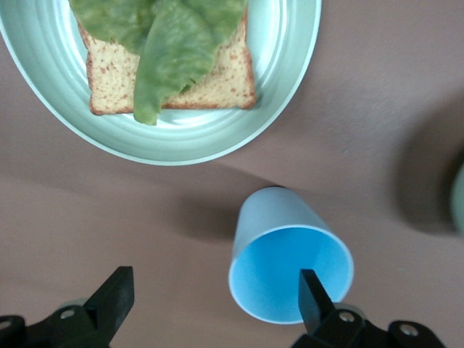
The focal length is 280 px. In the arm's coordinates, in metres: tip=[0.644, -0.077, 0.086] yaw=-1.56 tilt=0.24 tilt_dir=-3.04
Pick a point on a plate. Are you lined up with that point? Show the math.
Plate: at (38, 28)
Where the gripper would land: (220, 213)
Gap right in the picture: about -0.112 m
Gap up in the picture: about 0.146 m
Picture right, in the arm's axes = (cos(yaw), sin(yaw)) = (cos(-1.56), sin(-1.56)) = (0.011, -1.000)
Picture up, in the arm's axes = (-sin(yaw), cos(yaw)) = (1.000, 0.011)
Move = gap right * picture right + gap up * picture up = -0.112 * (0.011, -1.000) + 0.146 * (1.000, 0.011) = (0.145, 0.114) m
New position = tip + move = (0.644, -0.077) + (0.145, 0.114) = (0.789, 0.037) m
Distance to move = sqrt(0.145^2 + 0.114^2) = 0.184 m
Lined up (within 0.02 m)? 0.184 >= 0.02, so no
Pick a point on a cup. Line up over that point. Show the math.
Cup: at (283, 239)
Where the gripper would land: (220, 213)
Gap right in the picture: about 0.057 m
Gap up in the picture: about -0.026 m
Picture right, in the arm's axes = (cos(yaw), sin(yaw)) = (cos(-1.56), sin(-1.56)) = (0.011, -1.000)
Picture up, in the arm's axes = (-sin(yaw), cos(yaw)) = (1.000, 0.011)
Move = gap right * picture right + gap up * picture up = 0.057 * (0.011, -1.000) + (-0.026) * (1.000, 0.011) = (-0.025, -0.057) m
New position = tip + move = (0.644, -0.077) + (-0.025, -0.057) = (0.619, -0.134) m
Distance to move = sqrt((-0.025)^2 + (-0.057)^2) = 0.062 m
Lined up before the move (within 0.02 m)? 0.062 >= 0.02, so no
